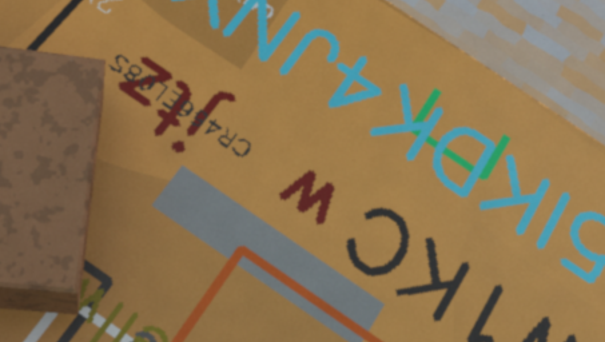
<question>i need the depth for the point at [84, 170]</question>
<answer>182 mm</answer>
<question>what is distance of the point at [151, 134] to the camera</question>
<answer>214 mm</answer>
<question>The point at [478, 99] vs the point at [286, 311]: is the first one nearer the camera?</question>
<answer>no</answer>
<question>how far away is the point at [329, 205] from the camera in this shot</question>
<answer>218 mm</answer>
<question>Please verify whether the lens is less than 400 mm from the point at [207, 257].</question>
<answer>yes</answer>
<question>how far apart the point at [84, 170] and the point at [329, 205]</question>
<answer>66 mm</answer>
